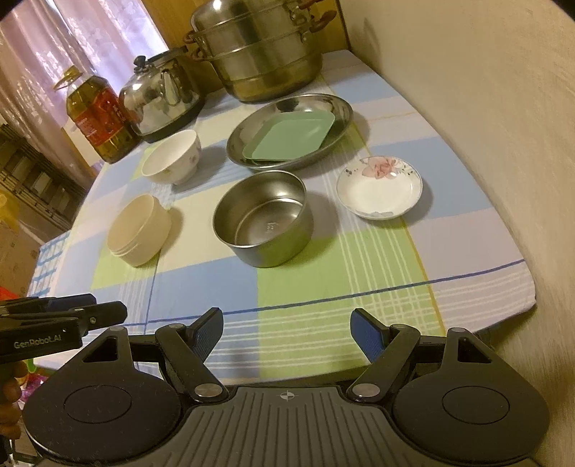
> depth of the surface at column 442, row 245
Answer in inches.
9.8 inches
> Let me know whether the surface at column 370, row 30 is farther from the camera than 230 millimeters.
Yes
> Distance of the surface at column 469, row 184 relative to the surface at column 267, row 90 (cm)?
45.4 centimeters
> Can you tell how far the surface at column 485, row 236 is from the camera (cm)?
23.6 centimeters
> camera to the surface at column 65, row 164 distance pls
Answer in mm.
1710 millimeters
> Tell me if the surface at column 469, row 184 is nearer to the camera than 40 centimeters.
Yes
